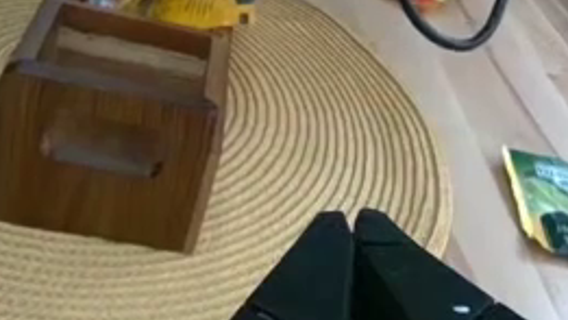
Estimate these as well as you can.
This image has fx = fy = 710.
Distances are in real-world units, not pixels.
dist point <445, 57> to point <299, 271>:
40.6 centimeters
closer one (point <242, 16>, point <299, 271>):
point <299, 271>
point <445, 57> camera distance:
46.8 centimeters
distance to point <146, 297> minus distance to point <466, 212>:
-9.4 centimeters
